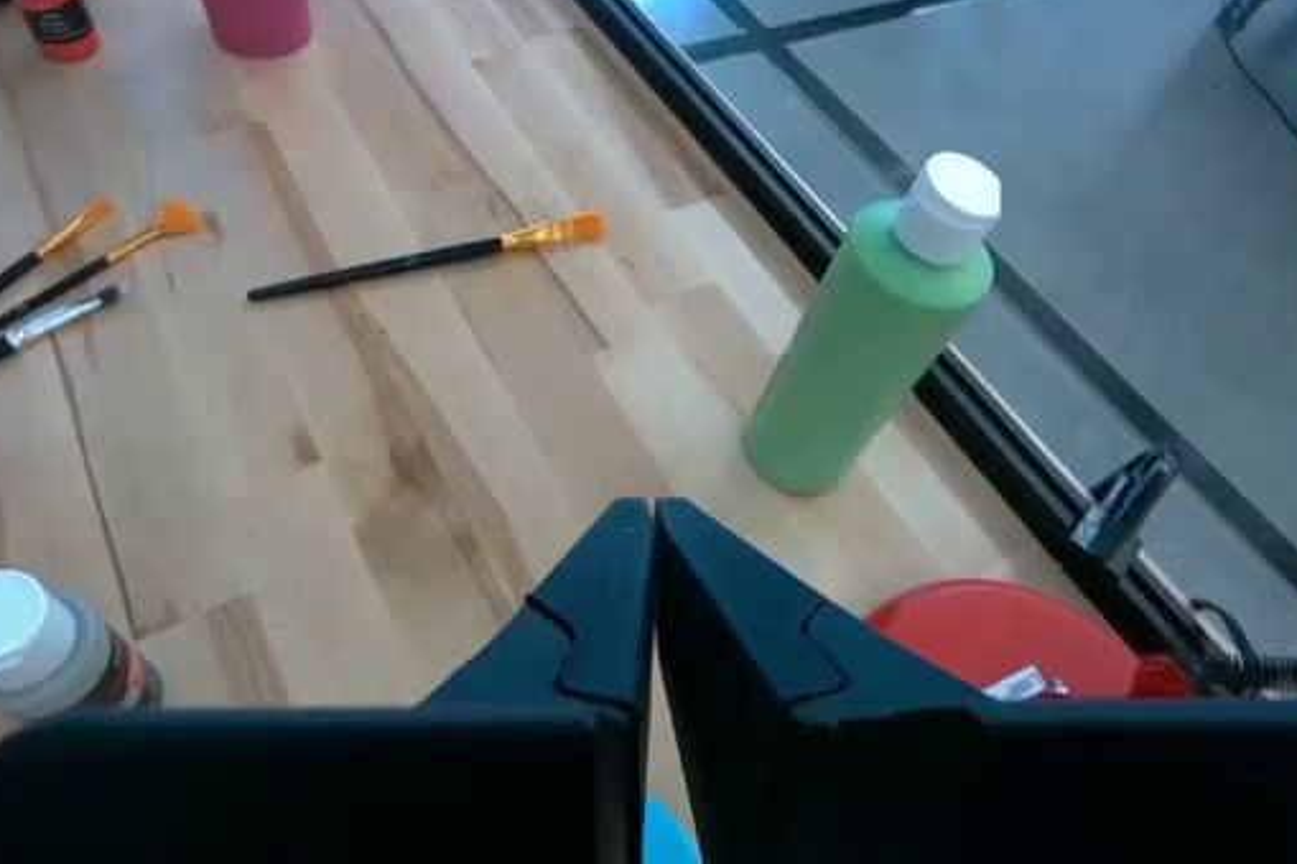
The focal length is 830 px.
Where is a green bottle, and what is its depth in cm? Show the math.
Location: (913, 273)
Edges: (822, 284), (928, 363)
Size in pixels = √((928 − 822)² + (363 − 284)²) = 132 px
Real size ≈ 4.6 cm
Depth = focal length × real size ÷ size in pixels = 830 × 4.6 ÷ 132 = 28.9 cm
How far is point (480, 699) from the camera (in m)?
0.06
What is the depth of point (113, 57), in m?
0.48
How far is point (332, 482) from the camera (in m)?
0.35
